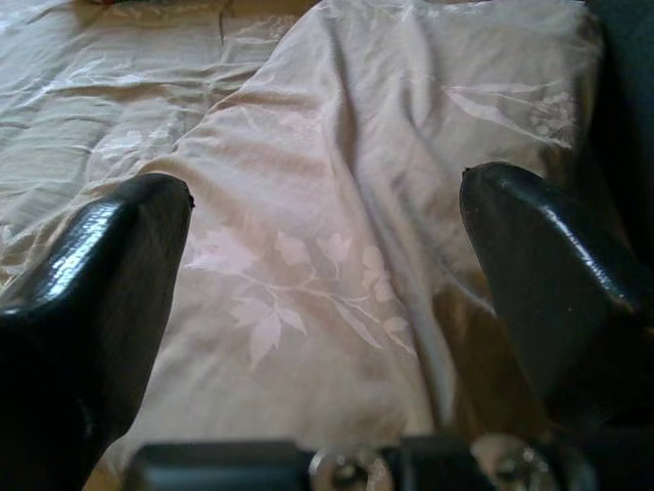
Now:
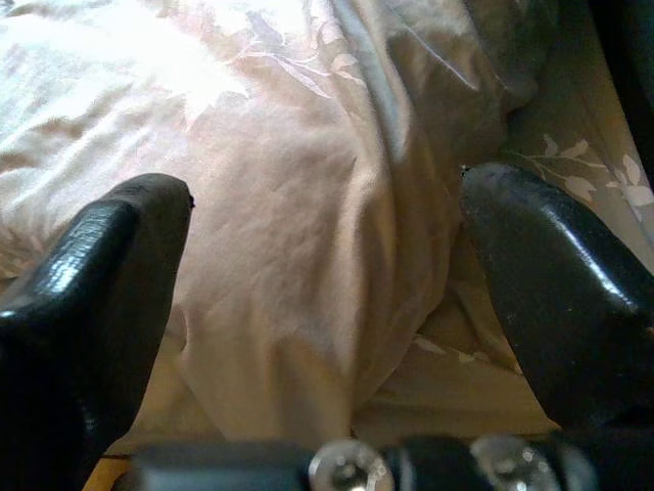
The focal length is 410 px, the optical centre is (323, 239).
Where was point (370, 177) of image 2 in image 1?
hidden
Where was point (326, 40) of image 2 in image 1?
[379, 293]
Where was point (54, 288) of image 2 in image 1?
on the gripper
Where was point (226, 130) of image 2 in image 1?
[289, 382]
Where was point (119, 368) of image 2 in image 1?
on the gripper
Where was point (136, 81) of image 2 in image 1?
[206, 305]
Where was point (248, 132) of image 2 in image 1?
[309, 387]
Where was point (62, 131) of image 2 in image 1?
hidden
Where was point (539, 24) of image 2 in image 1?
hidden
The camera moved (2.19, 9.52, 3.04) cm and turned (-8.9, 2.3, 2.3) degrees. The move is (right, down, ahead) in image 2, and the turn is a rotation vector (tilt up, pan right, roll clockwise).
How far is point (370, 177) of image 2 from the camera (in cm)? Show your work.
Match in image 1: hidden, so can't triangulate
Estimated depth ≈ 18.3 cm
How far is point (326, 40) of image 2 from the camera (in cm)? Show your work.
Match in image 1: (379, 293)
Lens distortion: small
Corrected for the turn = (379, 293) rotated by (8.9, -2.3, -2.3) degrees = (363, 227)
Shift in y = 227 - 40 = 187 px
Pixels from centre = 227 - 239 = -12 px
Depth = (focal length · move down - pixels from centre · move ahead) / shift = (410 · 9.52 - (-12) · 3.04) / 187 = (3903.2 - (-36.48)) / 187 = 3939.68 / 187 = 21.1 cm
